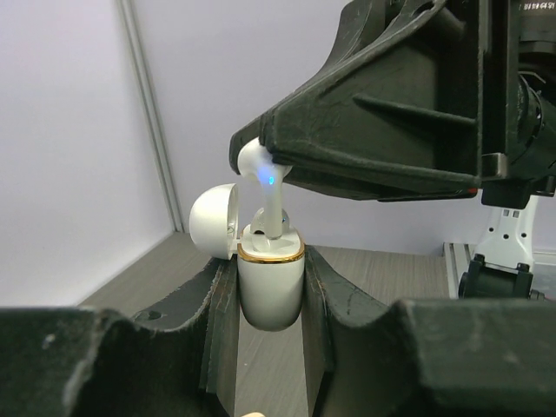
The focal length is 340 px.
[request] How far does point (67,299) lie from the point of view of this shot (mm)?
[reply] About 720 millimetres
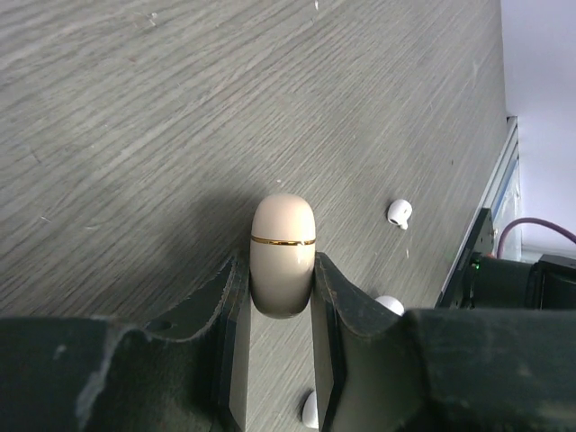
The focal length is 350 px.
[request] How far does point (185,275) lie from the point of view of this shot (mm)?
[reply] About 135 millimetres
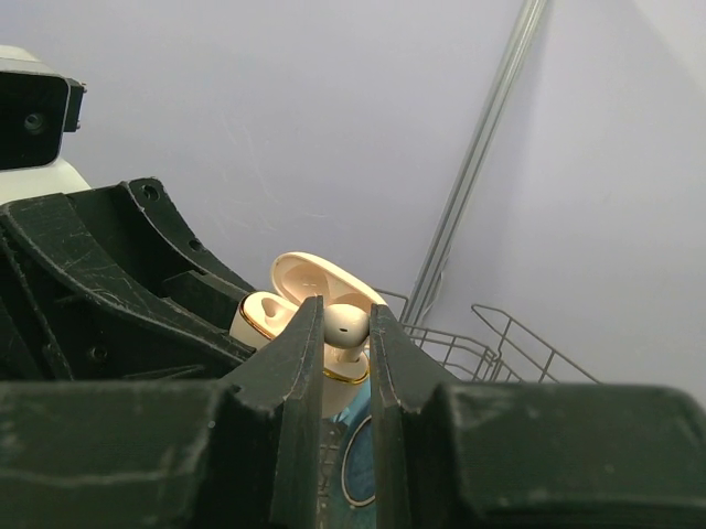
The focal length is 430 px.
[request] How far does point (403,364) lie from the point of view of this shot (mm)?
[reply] About 90 millimetres
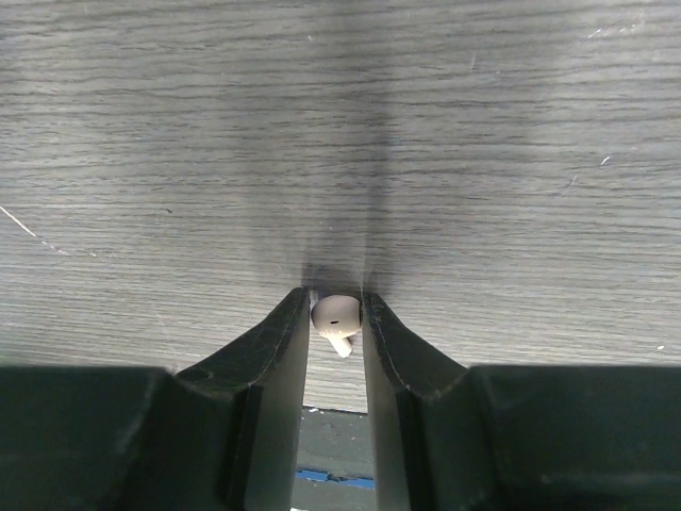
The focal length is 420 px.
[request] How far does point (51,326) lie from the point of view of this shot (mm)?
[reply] About 195 millimetres
